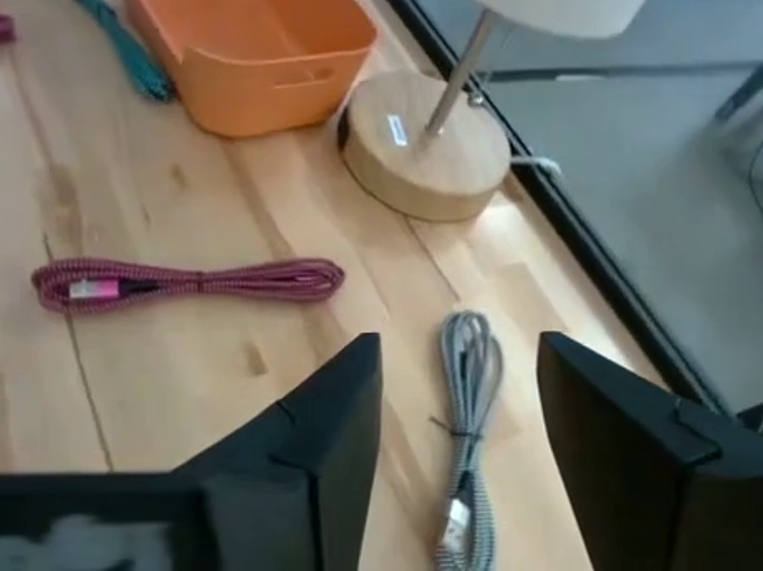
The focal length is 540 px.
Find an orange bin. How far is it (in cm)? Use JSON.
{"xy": [250, 42], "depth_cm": 45.9}
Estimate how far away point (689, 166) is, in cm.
229.4
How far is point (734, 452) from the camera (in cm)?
6.1
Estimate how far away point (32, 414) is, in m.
0.26
